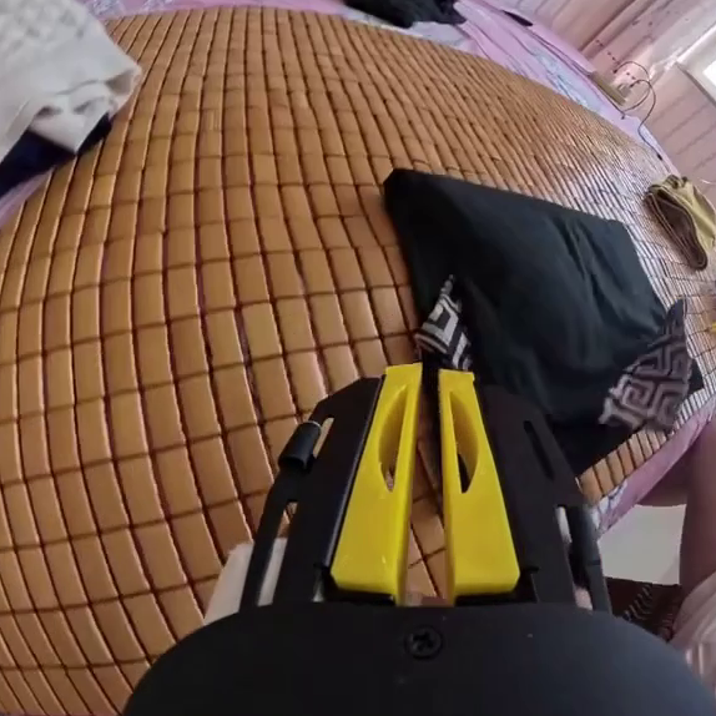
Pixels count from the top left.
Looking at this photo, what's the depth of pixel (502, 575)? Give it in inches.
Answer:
2.2 in from the camera.
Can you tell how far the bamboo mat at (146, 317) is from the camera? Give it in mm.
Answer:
The depth is 217 mm.
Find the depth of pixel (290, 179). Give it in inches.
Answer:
Depth: 11.4 in.
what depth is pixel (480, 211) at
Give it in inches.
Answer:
12.1 in.
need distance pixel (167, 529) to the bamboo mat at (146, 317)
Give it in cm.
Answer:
Estimated: 13.1 cm.
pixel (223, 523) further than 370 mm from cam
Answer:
Nope.
